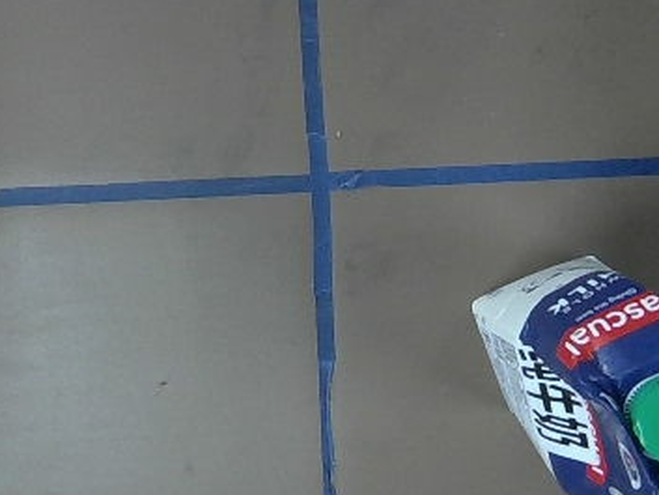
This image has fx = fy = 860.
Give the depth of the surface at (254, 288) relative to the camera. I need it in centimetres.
Approx. 49.1 cm
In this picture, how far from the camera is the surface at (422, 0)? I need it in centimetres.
Approx. 46.8 cm
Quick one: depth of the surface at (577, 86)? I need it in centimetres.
Approx. 47.2 cm
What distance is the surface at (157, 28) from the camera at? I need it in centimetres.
Approx. 47.3 cm
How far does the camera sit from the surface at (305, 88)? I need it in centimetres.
Approx. 47.6 cm
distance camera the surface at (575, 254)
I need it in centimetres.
Approx. 48.5 cm
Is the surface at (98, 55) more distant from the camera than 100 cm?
No
